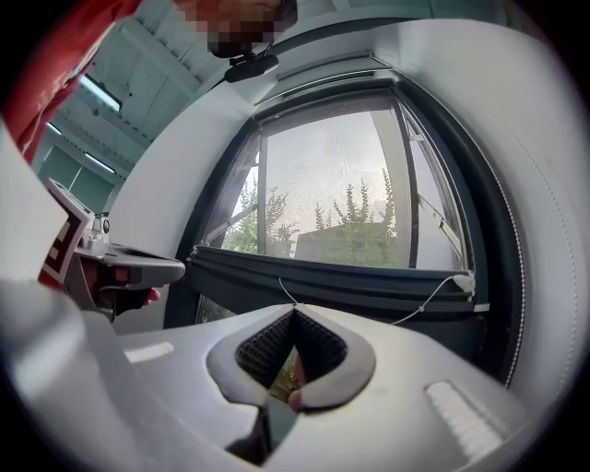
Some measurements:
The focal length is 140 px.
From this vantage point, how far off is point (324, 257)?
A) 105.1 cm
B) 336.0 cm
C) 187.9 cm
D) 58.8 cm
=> D
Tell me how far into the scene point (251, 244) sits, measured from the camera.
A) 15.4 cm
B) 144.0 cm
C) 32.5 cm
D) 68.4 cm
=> D
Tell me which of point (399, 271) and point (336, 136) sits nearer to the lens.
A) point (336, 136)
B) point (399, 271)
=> B
